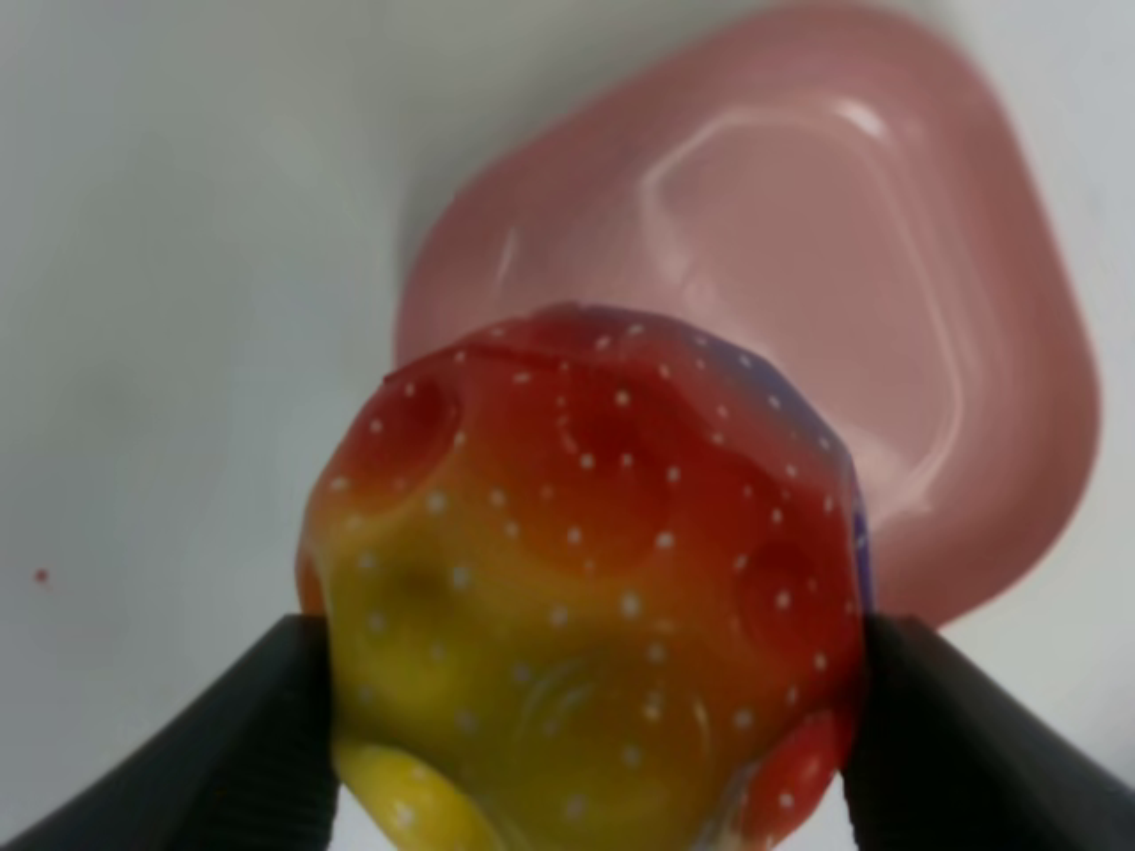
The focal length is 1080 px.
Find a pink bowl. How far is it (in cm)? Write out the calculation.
Pixel: (923, 265)
Endpoints: (542, 134), (1098, 416)
Span in pixels = √((1098 - 542)² + (416 - 134)²) = 623 px
Actual span ≈ 13.6 cm
Distance = focal length × actual span / span in pixels = 1080 × 13.6 / 623 = 23.6 cm
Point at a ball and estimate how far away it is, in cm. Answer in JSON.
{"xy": [586, 585], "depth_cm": 10.0}
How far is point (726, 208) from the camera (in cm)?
22.8
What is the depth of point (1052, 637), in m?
0.26
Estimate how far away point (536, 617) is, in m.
0.10
